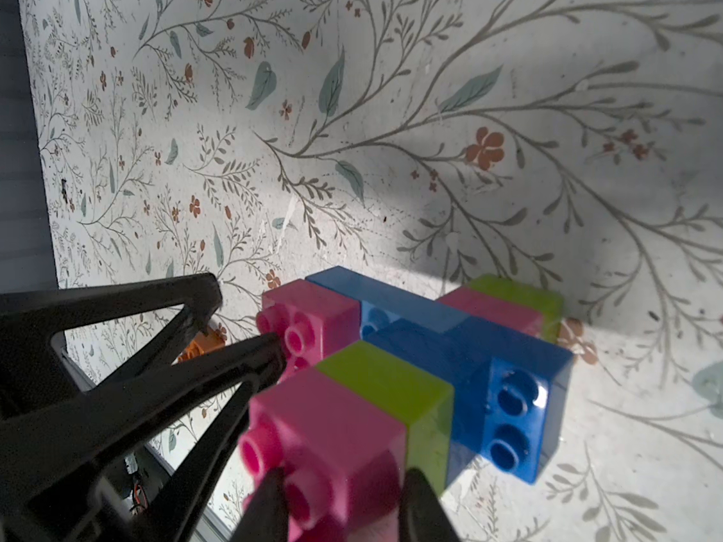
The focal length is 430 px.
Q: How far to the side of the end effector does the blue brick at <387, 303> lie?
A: Right: 1.2cm.
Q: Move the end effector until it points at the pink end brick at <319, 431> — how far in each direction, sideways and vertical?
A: Left: 0.7cm; up: 1.6cm.
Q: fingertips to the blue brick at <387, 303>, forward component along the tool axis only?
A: 6.1cm.
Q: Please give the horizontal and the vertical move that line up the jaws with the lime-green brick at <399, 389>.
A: Right: 1.1cm; up: 1.3cm.
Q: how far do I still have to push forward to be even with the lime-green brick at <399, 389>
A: 1.6cm.
